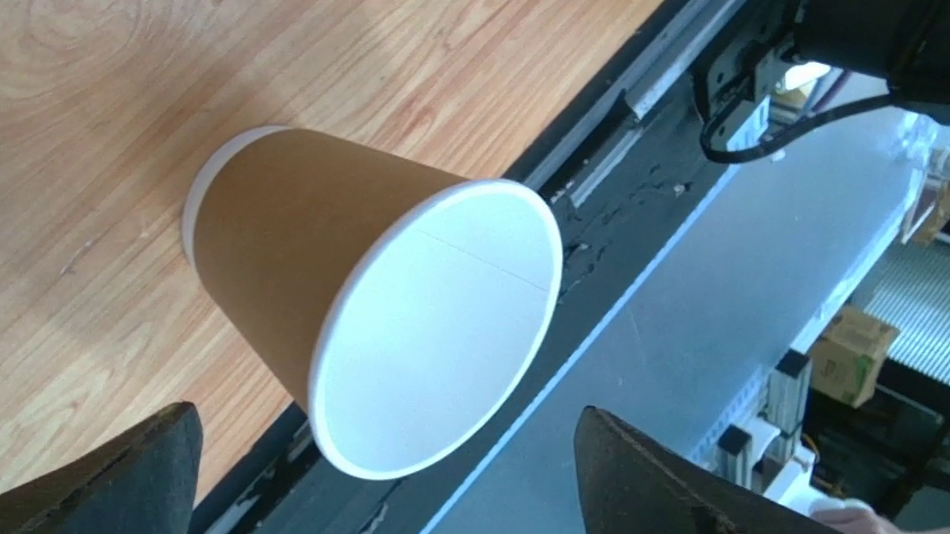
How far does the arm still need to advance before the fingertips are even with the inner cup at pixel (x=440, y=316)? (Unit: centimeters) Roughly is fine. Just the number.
5

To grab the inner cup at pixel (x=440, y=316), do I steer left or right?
right

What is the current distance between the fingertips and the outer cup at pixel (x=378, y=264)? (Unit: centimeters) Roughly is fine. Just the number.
4

